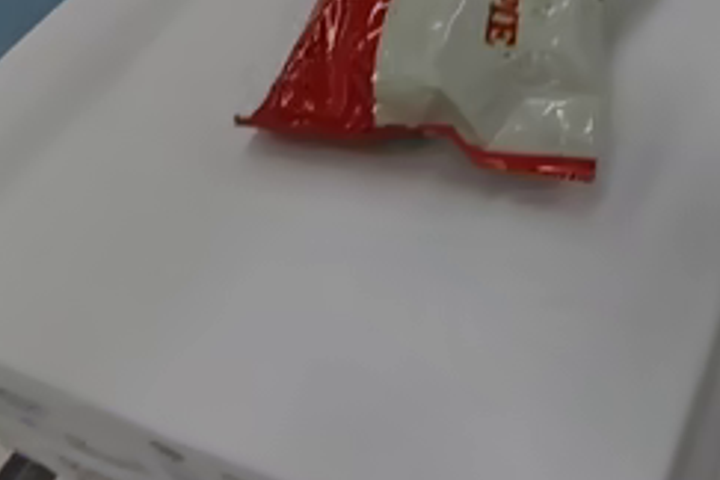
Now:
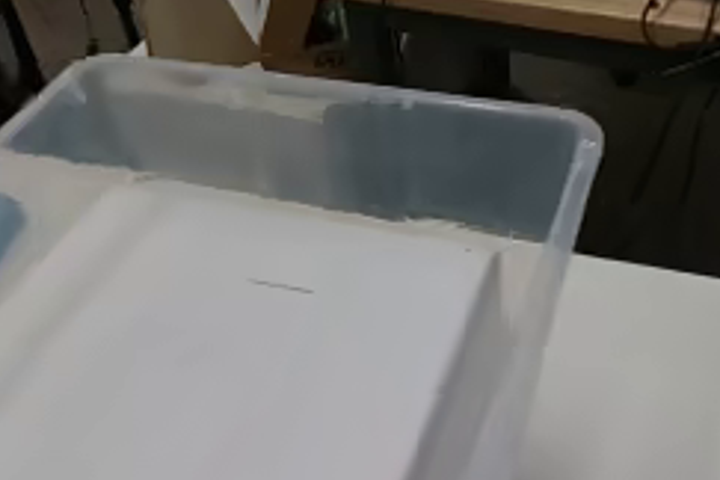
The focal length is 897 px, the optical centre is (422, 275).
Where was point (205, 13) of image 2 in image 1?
out of view
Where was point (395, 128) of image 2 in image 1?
out of view
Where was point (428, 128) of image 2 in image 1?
out of view
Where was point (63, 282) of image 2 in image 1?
out of view
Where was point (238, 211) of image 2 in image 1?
out of view
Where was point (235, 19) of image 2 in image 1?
out of view
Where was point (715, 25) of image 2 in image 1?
out of view
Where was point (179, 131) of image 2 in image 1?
out of view
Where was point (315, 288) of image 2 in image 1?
out of view
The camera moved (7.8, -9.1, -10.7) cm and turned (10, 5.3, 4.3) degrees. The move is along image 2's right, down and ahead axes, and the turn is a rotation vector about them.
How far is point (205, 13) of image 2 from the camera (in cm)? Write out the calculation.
In image 1: out of view, so can't triangulate
Estimated depth ≈ 134.3 cm
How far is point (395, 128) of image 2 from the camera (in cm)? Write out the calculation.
In image 1: out of view, so can't triangulate
Estimated depth ≈ 45.6 cm
